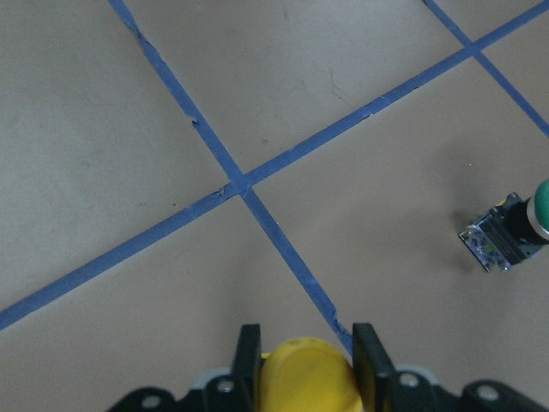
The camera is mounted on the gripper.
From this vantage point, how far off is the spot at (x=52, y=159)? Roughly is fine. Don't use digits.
two hundred sixty-six millimetres
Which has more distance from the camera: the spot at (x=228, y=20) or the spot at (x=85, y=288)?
the spot at (x=228, y=20)
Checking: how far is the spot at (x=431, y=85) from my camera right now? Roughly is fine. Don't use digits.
three hundred twenty-four millimetres
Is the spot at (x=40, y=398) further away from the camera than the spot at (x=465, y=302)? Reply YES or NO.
NO
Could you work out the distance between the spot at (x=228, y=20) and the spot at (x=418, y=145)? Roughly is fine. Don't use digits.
one hundred eighty-two millimetres
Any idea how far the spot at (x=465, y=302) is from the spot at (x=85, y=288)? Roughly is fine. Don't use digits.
two hundred forty-four millimetres
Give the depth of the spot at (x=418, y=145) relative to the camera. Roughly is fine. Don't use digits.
three hundred three millimetres
